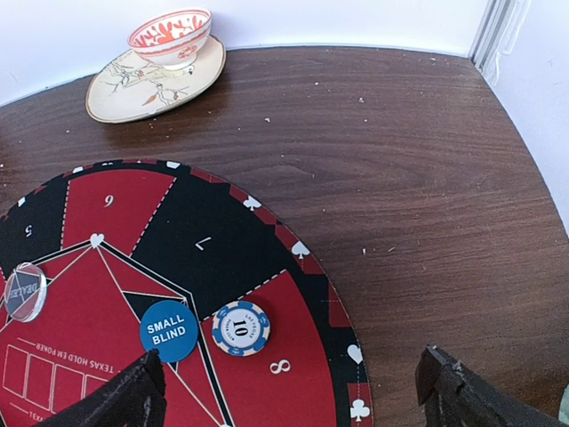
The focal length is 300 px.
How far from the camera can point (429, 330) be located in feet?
0.667

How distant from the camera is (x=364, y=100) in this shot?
329 mm

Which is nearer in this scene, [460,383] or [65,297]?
[460,383]

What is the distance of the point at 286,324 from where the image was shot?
208mm

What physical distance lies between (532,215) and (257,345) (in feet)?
0.988

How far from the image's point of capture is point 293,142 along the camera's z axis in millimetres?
297

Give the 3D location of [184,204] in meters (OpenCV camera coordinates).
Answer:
(-0.094, -0.006, 0.261)

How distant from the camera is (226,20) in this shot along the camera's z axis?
14.71 inches

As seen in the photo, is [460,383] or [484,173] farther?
[484,173]

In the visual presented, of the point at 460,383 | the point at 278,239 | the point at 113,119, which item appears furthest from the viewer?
the point at 113,119

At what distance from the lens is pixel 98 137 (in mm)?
316

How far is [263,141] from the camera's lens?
0.298 m

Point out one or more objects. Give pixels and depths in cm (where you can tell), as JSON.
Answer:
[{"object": "clear dealer button", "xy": [26, 290]}, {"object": "bowl", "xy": [171, 36]}, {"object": "plate", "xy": [200, 75], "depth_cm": 34.4}, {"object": "blue SMALL BLIND disc", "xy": [167, 332], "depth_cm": 20.1}]

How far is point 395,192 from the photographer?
26.6cm

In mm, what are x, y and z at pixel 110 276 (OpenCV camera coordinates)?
(-154, 56, 227)

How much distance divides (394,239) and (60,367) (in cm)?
31.2

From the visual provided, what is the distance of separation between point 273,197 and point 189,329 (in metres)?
0.131

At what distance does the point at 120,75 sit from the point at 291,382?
435 mm
